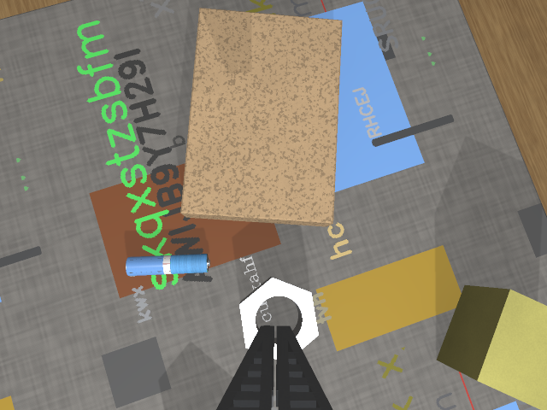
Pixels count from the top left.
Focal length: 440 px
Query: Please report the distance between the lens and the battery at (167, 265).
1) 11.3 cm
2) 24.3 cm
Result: 2
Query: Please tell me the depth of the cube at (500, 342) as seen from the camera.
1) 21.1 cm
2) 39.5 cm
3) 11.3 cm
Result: 1
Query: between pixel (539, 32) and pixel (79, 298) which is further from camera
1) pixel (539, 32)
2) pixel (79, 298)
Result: 1
